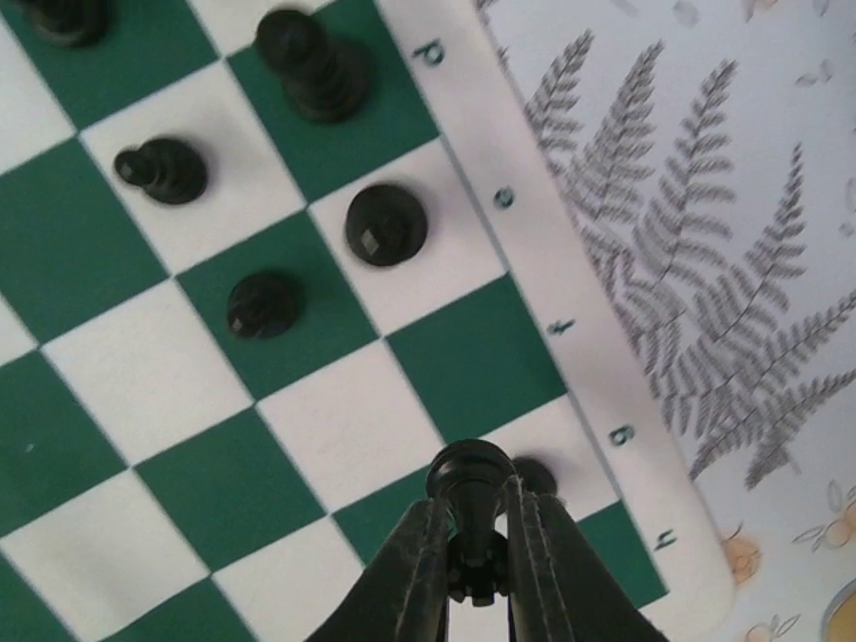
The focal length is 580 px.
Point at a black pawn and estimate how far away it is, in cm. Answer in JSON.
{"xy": [159, 167], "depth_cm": 11.8}
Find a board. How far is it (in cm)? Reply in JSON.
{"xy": [163, 468], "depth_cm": 14.9}
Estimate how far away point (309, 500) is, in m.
0.15
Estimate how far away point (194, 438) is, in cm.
14.8
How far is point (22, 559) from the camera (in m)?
0.15
